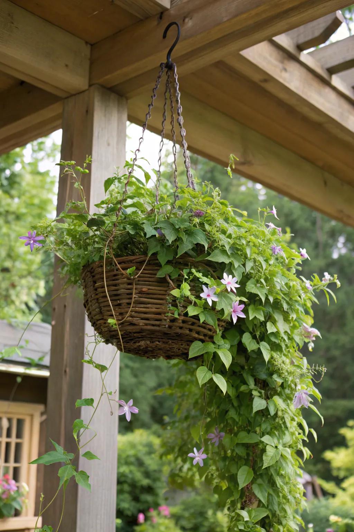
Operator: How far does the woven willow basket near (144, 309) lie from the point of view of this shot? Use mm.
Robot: Approximately 1887 millimetres.
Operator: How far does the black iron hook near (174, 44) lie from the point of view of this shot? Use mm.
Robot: Approximately 2211 millimetres.
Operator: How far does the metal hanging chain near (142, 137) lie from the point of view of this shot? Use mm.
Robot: Approximately 2054 millimetres.
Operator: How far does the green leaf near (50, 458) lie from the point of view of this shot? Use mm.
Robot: Approximately 1888 millimetres.
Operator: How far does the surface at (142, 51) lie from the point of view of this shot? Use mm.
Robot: Approximately 2408 millimetres.
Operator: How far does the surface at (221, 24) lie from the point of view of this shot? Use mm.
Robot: Approximately 2241 millimetres.
